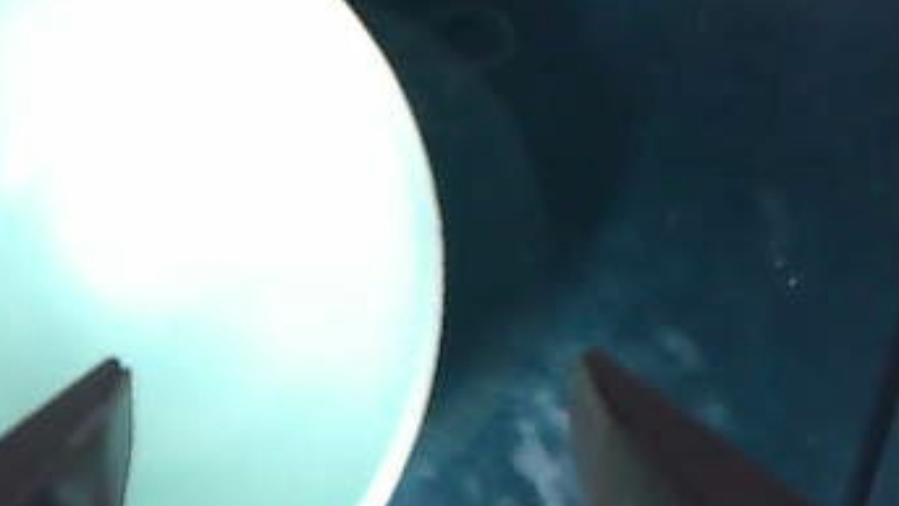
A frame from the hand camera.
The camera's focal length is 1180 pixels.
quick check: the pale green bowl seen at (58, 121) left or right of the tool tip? Left
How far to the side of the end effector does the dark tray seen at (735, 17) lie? Right 66 mm
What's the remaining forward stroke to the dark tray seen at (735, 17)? ~91 mm
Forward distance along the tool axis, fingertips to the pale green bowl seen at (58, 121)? ~104 mm
